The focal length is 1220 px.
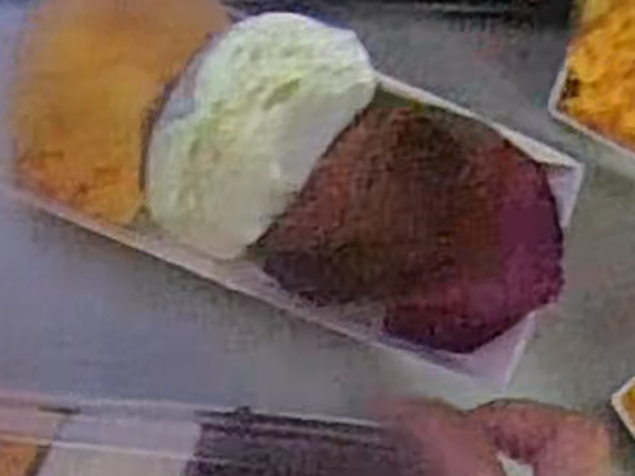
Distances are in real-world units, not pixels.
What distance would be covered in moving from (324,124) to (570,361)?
12.2 centimetres

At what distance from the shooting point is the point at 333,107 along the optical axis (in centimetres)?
41.6

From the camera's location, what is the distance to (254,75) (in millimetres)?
402

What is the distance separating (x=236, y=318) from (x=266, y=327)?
1.2 centimetres

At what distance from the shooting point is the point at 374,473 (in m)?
0.398

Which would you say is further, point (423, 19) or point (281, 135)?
point (423, 19)

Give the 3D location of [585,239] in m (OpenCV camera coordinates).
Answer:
(0.094, 0.001, 0.436)

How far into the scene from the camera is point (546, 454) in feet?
1.280

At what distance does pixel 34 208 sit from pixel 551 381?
0.625 feet

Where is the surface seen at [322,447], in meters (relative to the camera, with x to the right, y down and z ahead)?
(0.001, 0.069, 0.402)

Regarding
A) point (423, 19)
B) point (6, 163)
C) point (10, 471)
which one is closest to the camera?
point (10, 471)

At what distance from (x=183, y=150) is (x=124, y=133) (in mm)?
31

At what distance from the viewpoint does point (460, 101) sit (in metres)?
0.444

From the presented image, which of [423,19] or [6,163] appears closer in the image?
[6,163]

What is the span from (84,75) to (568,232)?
0.578 ft

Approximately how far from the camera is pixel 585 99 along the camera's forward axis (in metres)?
0.438

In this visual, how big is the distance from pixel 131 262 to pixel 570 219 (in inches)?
6.15

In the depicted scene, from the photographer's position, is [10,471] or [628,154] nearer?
[10,471]

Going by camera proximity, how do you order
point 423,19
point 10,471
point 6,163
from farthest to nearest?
point 423,19, point 6,163, point 10,471

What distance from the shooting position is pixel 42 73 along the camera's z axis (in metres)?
0.395

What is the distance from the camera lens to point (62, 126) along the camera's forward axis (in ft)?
1.332

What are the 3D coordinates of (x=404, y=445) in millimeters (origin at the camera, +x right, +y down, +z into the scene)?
(28, 67, 395)

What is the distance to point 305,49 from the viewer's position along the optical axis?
41.2 cm
